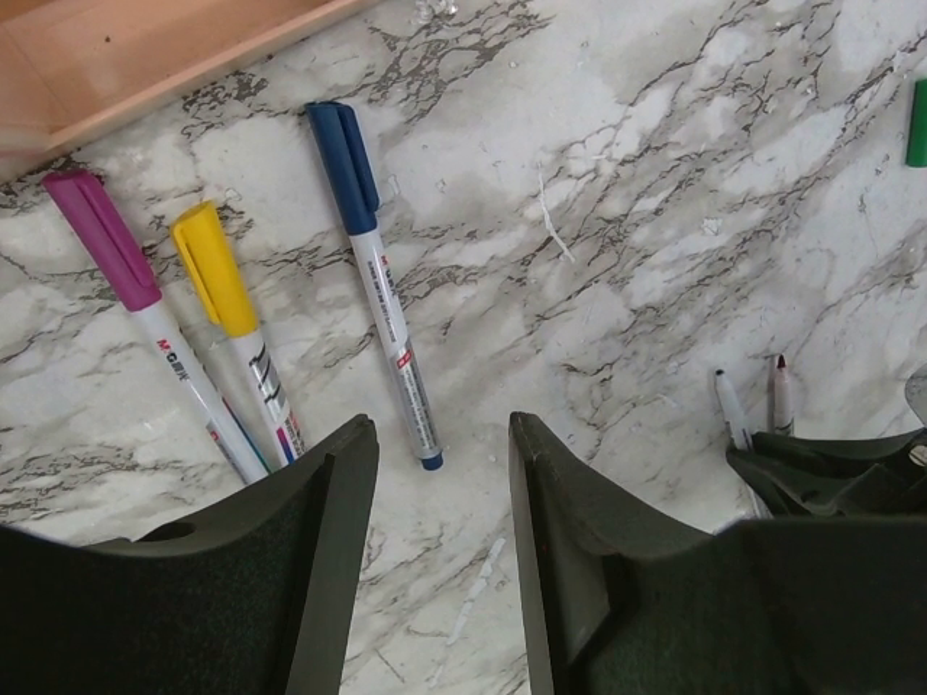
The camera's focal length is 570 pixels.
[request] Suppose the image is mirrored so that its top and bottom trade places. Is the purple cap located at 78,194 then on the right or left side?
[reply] Left
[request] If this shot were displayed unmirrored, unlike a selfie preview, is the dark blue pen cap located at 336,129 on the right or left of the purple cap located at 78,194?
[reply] Right
